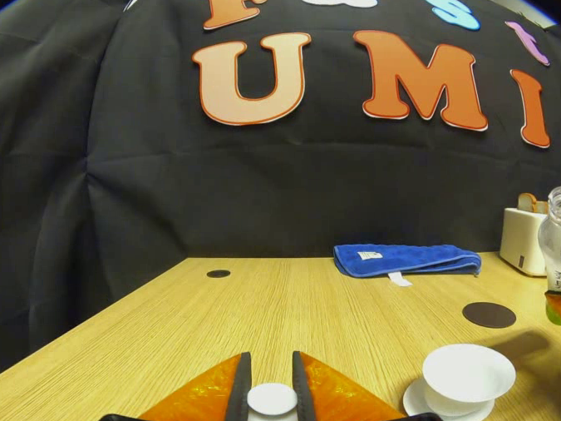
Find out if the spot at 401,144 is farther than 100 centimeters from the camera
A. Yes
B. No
B
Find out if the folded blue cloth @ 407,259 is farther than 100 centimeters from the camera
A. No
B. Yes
A
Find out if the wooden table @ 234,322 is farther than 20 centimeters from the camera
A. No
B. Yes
B
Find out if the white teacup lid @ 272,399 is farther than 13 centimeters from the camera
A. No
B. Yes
A
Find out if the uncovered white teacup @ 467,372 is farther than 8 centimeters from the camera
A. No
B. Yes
B
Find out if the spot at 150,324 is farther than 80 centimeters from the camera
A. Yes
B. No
B
